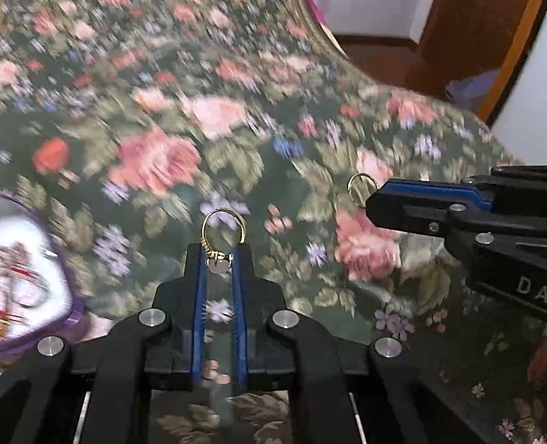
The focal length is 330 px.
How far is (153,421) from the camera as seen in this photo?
0.449 ft

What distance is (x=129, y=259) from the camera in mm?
181

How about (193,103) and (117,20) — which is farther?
(117,20)

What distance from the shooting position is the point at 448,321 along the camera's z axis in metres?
0.192

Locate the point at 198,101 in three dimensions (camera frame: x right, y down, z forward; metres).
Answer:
(-0.062, -0.100, 0.257)

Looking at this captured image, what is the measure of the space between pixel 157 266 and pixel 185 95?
0.502ft

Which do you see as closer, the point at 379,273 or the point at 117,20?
the point at 379,273

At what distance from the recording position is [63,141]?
0.633ft

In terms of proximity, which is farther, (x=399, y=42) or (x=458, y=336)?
(x=399, y=42)

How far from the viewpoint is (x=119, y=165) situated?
0.639 feet

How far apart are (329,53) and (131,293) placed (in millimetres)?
630

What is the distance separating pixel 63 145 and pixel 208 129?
0.357 ft

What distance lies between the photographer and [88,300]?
16.5cm

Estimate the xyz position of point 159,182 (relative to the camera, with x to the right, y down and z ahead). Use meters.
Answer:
(-0.070, -0.023, 0.195)

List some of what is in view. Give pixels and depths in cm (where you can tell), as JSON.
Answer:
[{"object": "box", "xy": [4, 292], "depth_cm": 13.0}, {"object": "gold ring", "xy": [222, 227]}]

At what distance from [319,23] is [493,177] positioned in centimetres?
70.0

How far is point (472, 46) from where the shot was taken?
147.3 centimetres

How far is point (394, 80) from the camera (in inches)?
65.71
